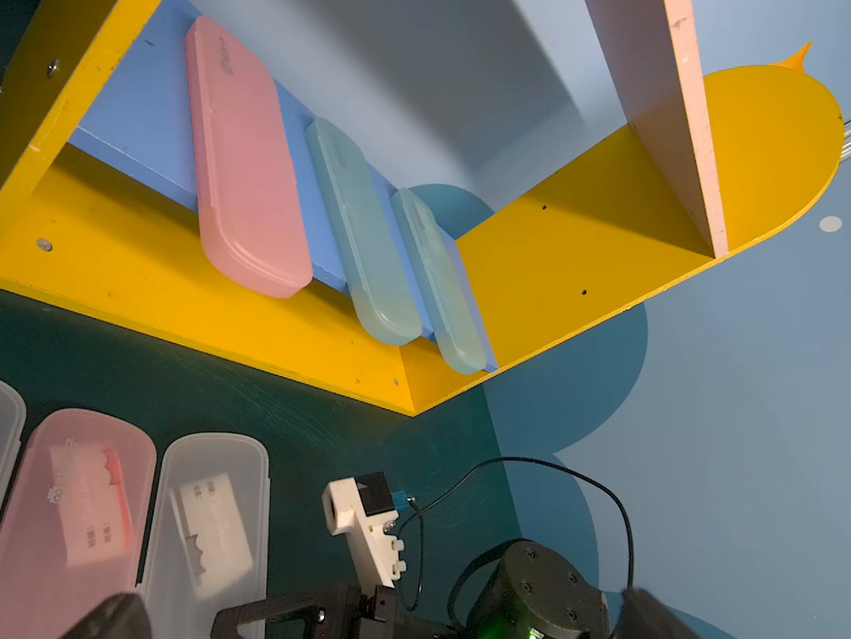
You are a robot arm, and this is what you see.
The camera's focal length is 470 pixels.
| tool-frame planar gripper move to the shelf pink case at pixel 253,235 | Left by 7.5 centimeters, then up by 0.9 centimeters |
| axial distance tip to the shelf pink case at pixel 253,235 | 20.6 centimeters |
